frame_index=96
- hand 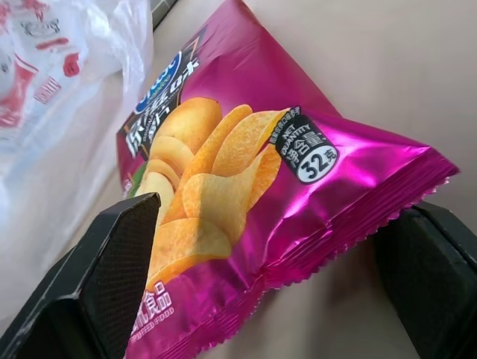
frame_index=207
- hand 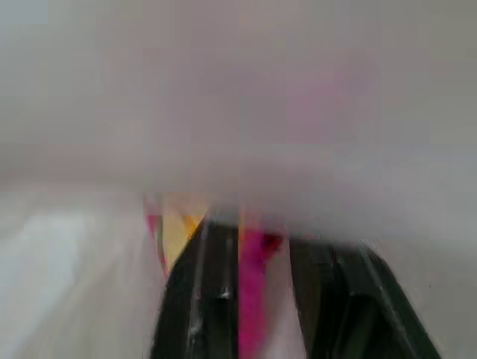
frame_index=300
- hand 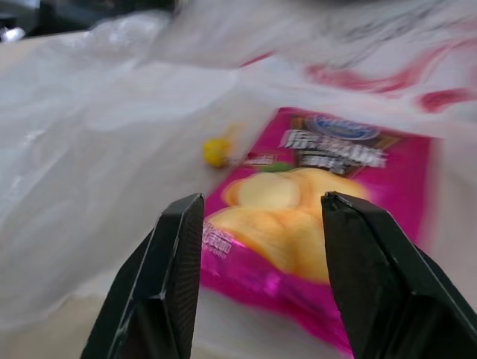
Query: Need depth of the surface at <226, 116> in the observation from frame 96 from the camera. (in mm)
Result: 113mm.
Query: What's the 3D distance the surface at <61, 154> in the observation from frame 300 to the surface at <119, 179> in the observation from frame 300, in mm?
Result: 64mm.
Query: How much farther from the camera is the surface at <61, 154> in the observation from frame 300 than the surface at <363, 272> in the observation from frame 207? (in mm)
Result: 173mm.
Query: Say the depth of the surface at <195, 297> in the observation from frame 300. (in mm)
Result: 81mm.
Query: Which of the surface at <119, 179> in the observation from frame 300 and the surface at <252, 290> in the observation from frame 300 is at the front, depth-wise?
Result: The surface at <252, 290> in the observation from frame 300.
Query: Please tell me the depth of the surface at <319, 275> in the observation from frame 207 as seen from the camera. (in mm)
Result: 65mm.
